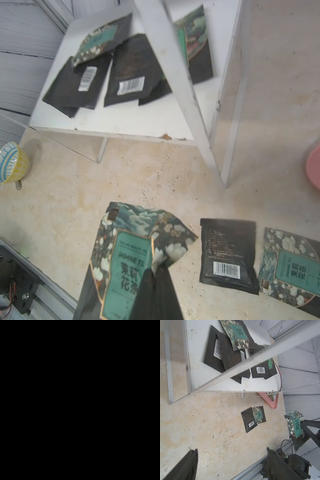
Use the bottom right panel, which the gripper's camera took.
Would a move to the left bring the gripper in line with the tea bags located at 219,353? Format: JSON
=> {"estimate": true}
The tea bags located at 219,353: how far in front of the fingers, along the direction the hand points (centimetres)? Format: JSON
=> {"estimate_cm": 13.4}
